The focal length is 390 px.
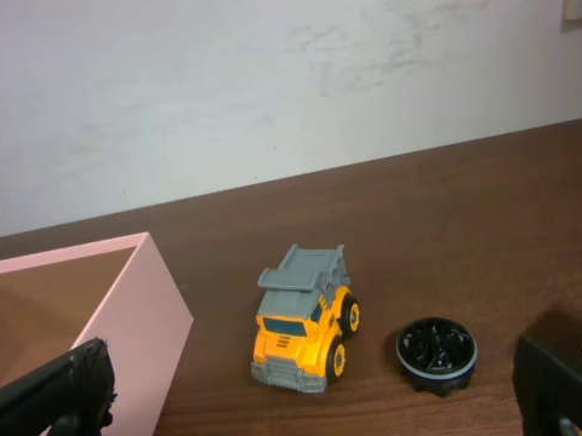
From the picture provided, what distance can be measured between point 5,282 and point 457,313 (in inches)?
15.70

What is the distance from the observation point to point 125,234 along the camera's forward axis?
0.595 meters

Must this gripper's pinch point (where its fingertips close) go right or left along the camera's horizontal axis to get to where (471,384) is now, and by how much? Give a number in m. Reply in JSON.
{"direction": "right", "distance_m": 0.116}

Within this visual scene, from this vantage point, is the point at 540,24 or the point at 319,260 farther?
the point at 540,24

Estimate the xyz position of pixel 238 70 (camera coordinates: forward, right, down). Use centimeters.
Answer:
(57.1, -7.6, -21.4)

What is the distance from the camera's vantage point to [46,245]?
0.627 metres

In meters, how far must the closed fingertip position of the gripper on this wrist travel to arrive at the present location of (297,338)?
0.182

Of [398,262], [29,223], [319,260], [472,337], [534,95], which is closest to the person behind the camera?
[472,337]

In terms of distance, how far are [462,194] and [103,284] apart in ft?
1.309

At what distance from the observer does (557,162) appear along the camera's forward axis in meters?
0.471

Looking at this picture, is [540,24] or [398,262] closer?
[398,262]

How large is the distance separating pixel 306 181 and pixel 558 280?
0.367 meters

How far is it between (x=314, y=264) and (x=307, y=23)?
0.385 m

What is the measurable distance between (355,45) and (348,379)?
17.79 inches

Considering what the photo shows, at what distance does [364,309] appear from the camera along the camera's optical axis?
0.337 meters

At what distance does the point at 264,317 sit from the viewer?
272 mm

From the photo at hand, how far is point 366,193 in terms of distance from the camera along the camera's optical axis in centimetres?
52.0

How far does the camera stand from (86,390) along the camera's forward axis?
8.5cm

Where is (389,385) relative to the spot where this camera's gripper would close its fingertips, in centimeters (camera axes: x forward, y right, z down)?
(17.5, 6.6, 8.2)

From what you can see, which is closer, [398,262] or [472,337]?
[472,337]

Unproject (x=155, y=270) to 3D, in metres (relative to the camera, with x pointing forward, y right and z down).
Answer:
(0.333, -0.113, 0.044)

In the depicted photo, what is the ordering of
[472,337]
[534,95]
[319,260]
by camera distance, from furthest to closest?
[534,95] → [319,260] → [472,337]

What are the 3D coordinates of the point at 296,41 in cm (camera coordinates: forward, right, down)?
(55.0, 0.8, -24.8)

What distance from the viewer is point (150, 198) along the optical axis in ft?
2.213

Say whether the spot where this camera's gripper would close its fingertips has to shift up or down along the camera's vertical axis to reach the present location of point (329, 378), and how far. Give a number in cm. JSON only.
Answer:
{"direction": "down", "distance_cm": 7.7}

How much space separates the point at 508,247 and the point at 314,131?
34.5 cm

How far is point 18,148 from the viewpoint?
63.5 centimetres
